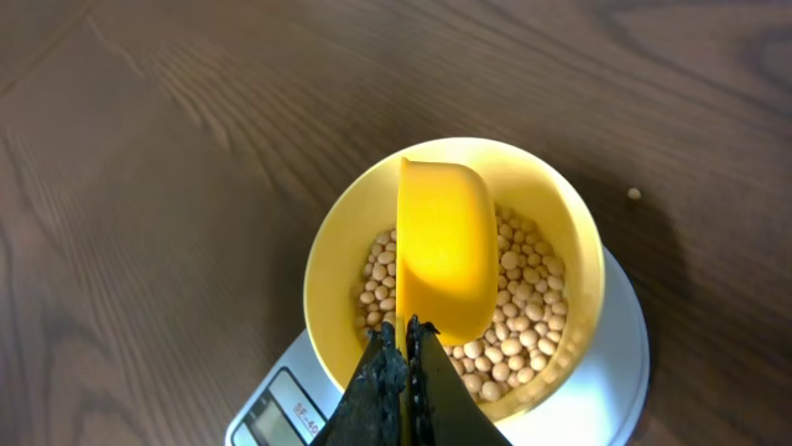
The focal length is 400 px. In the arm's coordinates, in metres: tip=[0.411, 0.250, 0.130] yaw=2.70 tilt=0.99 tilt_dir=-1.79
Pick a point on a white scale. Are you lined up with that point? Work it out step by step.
White scale: at (589, 414)
Going straight down, the gripper lands at: (475, 414)
Offset right in the image ~ 0.050 m
Offset up in the image ~ -0.004 m
Image right, in the arm's axes = (cos(yaw), sin(yaw)) = (cos(2.70), sin(2.70)) = (-0.904, 0.427)
Image up, in the arm's axes = (-sin(yaw), cos(yaw)) = (-0.427, -0.904)
Move = offset right * image right + offset up * image up = 0.050 * (-0.904, 0.427) + (-0.004) * (-0.427, -0.904) = (-0.043, 0.025) m
Goal = tip + move = (0.411, 0.250) + (-0.043, 0.025) = (0.368, 0.275) m
Length of the move = sqrt((-0.043)**2 + 0.025**2) = 0.050 m
Lined up (within 0.02 m)? 0.050 >= 0.02, so no
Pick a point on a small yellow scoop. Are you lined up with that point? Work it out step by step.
Small yellow scoop: at (447, 254)
Going straight down, the gripper lands at: (475, 414)
Offset right in the image ~ 0.014 m, after correcting for the viewing angle (in raw pixels, the point is left of the landing spot)
Offset up in the image ~ 0.031 m
Image right, in the arm's axes = (cos(yaw), sin(yaw)) = (cos(2.70), sin(2.70)) = (-0.904, 0.427)
Image up, in the arm's axes = (-sin(yaw), cos(yaw)) = (-0.427, -0.904)
Move = offset right * image right + offset up * image up = 0.014 * (-0.904, 0.427) + 0.031 * (-0.427, -0.904) = (-0.026, -0.022) m
Goal = tip + move = (0.411, 0.250) + (-0.026, -0.022) = (0.385, 0.228) m
Length of the move = sqrt((-0.026)**2 + (-0.022)**2) = 0.034 m
Lined up (within 0.02 m)? 0.034 >= 0.02, so no
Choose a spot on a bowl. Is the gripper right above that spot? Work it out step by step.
Bowl: at (529, 187)
Going straight down, the gripper lands at: (475, 414)
Offset right in the image ~ 0.042 m
Offset up in the image ~ 0.080 m
Image right, in the arm's axes = (cos(yaw), sin(yaw)) = (cos(2.70), sin(2.70)) = (-0.904, 0.427)
Image up, in the arm's axes = (-sin(yaw), cos(yaw)) = (-0.427, -0.904)
Move = offset right * image right + offset up * image up = 0.042 * (-0.904, 0.427) + 0.080 * (-0.427, -0.904) = (-0.072, -0.054) m
Goal = tip + move = (0.411, 0.250) + (-0.072, -0.054) = (0.339, 0.196) m
Length of the move = sqrt((-0.072)**2 + (-0.054)**2) = 0.090 m
Lined up (within 0.02 m)? 0.090 >= 0.02, so no
